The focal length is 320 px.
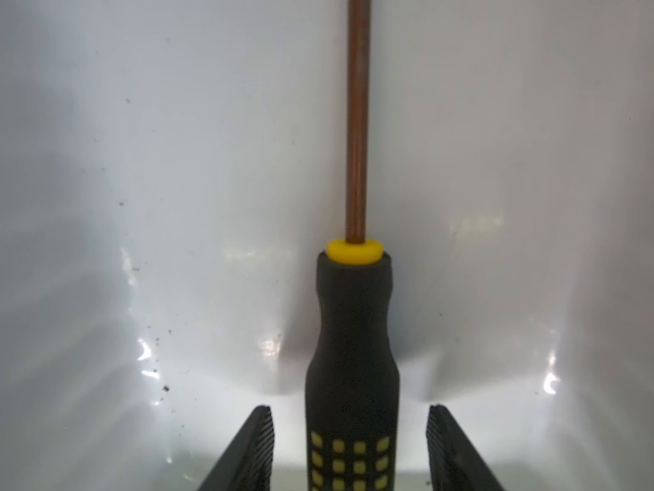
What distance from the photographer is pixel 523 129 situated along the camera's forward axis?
0.07 meters

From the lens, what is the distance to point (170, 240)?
0.312ft

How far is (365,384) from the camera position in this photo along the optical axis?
8.1 cm

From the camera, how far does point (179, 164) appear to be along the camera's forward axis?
8.6cm

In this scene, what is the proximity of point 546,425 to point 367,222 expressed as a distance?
0.286 ft

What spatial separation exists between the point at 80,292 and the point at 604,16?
0.14m

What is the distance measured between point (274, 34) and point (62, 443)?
0.11 m

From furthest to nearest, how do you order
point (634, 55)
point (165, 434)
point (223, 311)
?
point (165, 434) → point (223, 311) → point (634, 55)

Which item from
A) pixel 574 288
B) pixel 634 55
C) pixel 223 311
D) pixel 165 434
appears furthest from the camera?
pixel 165 434

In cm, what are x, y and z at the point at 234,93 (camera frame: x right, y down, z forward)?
(-2.2, -3.4, 7.9)

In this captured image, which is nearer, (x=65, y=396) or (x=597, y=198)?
(x=597, y=198)

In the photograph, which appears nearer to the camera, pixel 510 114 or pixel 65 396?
pixel 510 114

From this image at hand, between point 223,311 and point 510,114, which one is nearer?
point 510,114

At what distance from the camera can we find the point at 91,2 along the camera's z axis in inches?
2.97

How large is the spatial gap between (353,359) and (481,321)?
41mm

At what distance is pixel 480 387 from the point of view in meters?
0.10

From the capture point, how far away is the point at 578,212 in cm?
7.4

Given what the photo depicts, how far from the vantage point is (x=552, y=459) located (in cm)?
9.9

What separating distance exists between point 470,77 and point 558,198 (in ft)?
0.12

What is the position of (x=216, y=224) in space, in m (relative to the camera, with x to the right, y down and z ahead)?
(-0.030, -0.006, 0.092)

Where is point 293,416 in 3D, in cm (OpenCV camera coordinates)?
(-1.1, 5.6, 11.5)

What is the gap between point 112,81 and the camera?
0.08 metres

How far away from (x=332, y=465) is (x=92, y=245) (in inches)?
3.33
